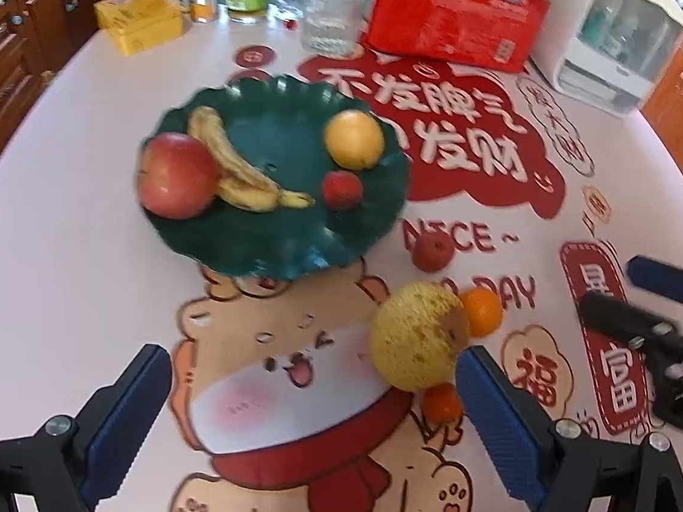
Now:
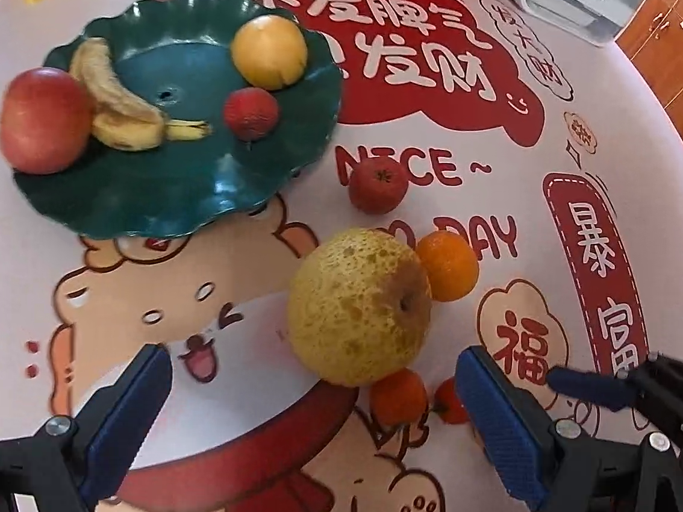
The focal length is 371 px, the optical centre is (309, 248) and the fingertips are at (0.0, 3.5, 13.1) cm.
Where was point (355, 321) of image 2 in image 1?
[421, 341]
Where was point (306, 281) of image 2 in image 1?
[387, 314]
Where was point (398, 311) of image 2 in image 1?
[448, 338]
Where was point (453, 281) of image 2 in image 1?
[484, 323]
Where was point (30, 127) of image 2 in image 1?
[170, 183]
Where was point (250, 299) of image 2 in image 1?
[339, 329]
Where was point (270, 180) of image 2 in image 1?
[357, 244]
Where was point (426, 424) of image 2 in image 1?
[461, 427]
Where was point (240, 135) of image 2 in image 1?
[333, 207]
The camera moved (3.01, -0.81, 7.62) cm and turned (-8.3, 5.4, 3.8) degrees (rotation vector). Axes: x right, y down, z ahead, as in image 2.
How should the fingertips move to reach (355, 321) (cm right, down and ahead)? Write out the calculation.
Match in image 1: (421, 341)
Lens distortion: too large to triangulate
Depth ≈ 13.9 cm
Right of the camera = (x − centre x) × depth ÷ focal length = (355 − 309) × 13.9 ÷ 371 = 1.7 cm
Down from the camera = (y − centre y) × depth ÷ focal length = (321 − 248) × 13.9 ÷ 371 = 2.7 cm
From the fingertips = (right, down, depth) − fingertips = (1.7, 2.7, 13.9) − (0.0, 3.5, 13.1) = (1.7, -0.8, 0.8) cm
Would the fingertips close on that exact spot? maybe
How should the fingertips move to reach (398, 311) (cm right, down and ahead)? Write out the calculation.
Match in image 1: (448, 338)
Lens distortion: too large to triangulate
Depth ≈ 14.6 cm
Right of the camera ≈ 3.6 cm
Down from the camera ≈ 2.6 cm
From the fingertips = (right, down, depth) − fingertips = (3.6, 2.6, 14.6) − (0.0, 3.5, 13.1) = (3.6, -0.9, 1.5) cm
Would the fingertips close on that exact spot? no
